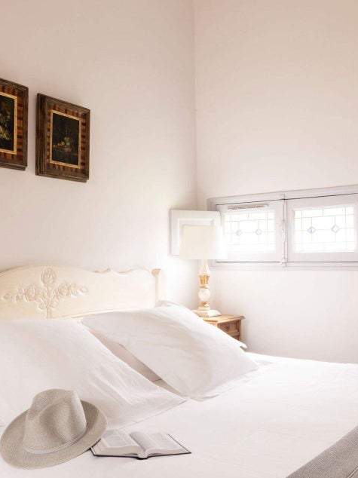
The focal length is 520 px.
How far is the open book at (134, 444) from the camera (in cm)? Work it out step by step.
Endpoints: (91, 447), (191, 452)
Real size ≈ 29.9 cm
Size in pixels = √((191 − 91)² + (452 − 447)²) = 100 px
Distance = focal length × real size ÷ size in pixels = 520 × 29.9 ÷ 100 = 155.5 cm
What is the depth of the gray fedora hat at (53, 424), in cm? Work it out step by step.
Endpoints: (3, 430), (106, 430)
Real size ≈ 30.9 cm
Size in pixels = 106 − 3 = 103 px
Distance = focal length × real size ÷ size in pixels = 520 × 30.9 ÷ 103 = 156.0 cm
